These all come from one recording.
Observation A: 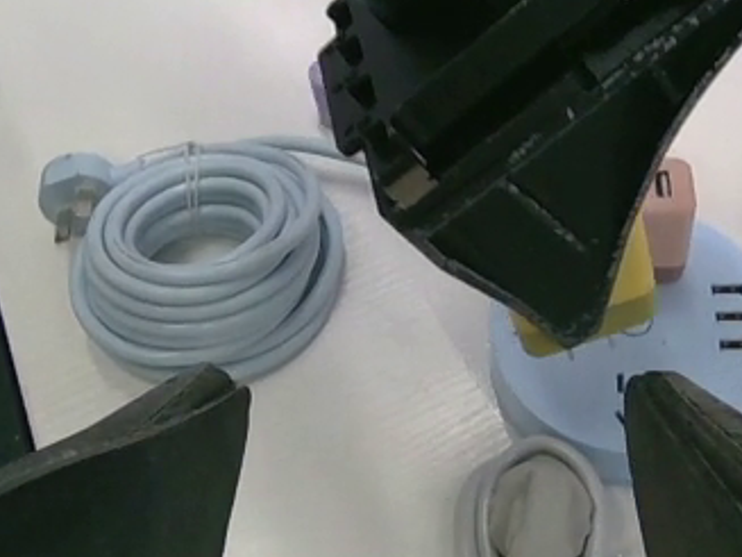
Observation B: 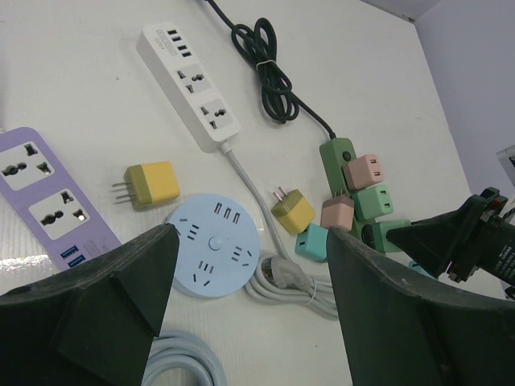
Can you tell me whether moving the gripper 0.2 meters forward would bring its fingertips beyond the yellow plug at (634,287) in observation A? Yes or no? Yes
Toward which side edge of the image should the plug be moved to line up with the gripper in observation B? left
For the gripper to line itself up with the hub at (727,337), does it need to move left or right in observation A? right
